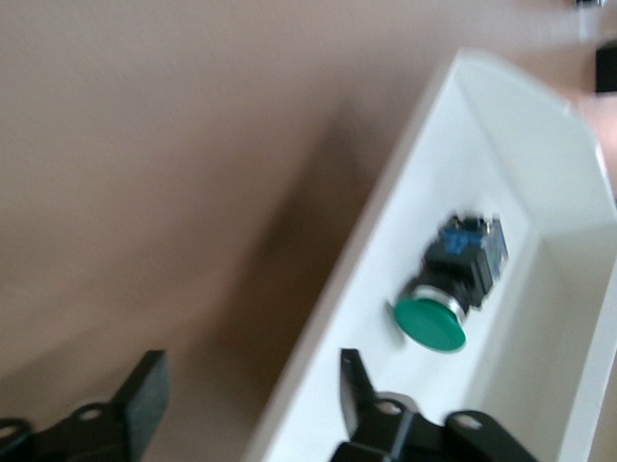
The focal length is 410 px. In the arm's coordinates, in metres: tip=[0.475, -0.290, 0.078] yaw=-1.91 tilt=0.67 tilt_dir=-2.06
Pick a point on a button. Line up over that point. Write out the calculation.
Button: at (445, 291)
Going straight down, the gripper lands at: (166, 302)
Offset right in the picture ≈ 0.127 m
Offset up in the picture ≈ 0.001 m
Picture right, in the arm's axes = (cos(yaw), sin(yaw)) = (cos(-1.91), sin(-1.91)) = (-0.333, -0.943)
Picture up, in the arm's axes = (-sin(yaw), cos(yaw)) = (0.943, -0.333)
Move = offset right × picture right + offset up × picture up = 0.127 × (-0.333, -0.943) + 0.001 × (0.943, -0.333) = (-0.041, -0.120) m
Goal = tip + move = (0.475, -0.290) + (-0.041, -0.120) = (0.434, -0.410) m
Length of the move = √((-0.041)² + (-0.120)²) = 0.127 m
Lined up to begin with (within 0.02 m)? 0.127 ≥ 0.02, so no
